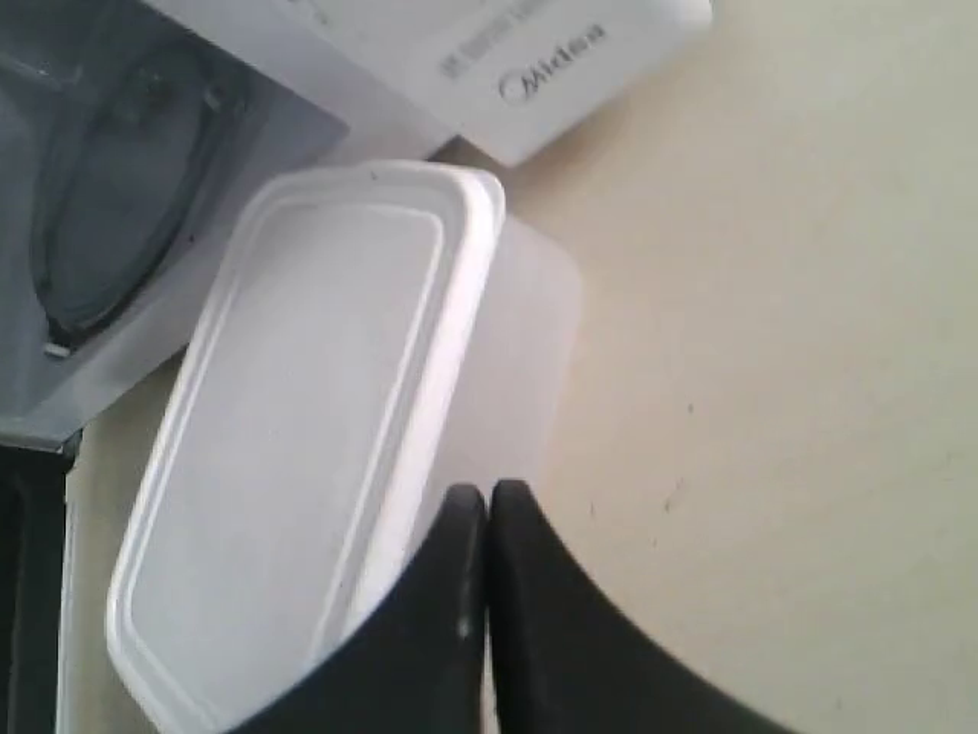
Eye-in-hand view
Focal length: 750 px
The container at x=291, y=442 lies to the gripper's left.
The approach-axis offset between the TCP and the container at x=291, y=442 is 98 millimeters.
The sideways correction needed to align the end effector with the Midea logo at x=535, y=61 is 16 millimeters to the right.
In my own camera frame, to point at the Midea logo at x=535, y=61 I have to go up.
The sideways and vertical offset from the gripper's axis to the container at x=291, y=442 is 56 millimeters to the left and 35 millimeters down.
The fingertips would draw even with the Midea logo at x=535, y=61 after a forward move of 133 millimeters.
